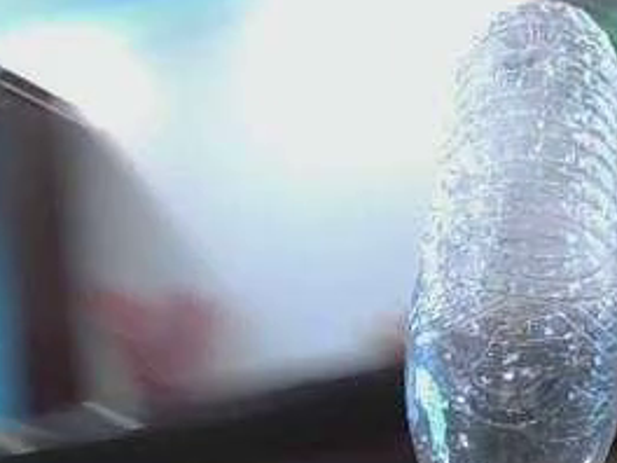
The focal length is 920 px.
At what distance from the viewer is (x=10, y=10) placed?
3689 millimetres

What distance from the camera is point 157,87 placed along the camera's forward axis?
11.112 feet

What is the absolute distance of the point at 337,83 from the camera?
3091mm

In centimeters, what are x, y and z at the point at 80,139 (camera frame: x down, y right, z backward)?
(-31.2, -78.5, -347.6)

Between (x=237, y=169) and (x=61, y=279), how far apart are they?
0.731 m

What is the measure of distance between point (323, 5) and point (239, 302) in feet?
3.361

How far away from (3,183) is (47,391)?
27.97 inches

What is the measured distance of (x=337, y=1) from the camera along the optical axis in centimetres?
317.1

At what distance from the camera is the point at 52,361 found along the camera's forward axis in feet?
10.647

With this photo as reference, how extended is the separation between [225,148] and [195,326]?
605 millimetres

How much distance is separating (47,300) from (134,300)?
13.59 inches

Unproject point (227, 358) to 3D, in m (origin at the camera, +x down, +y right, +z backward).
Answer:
(0.418, -0.254, -3.026)

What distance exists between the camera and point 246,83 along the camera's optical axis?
10.623 ft

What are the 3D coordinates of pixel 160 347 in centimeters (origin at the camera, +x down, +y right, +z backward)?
(38.8, -47.8, -310.8)

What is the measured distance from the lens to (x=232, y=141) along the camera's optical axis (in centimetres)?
320.9

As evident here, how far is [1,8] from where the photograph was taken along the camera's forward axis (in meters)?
3.699

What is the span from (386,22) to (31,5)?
4.526 ft

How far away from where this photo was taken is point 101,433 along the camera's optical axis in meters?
0.726
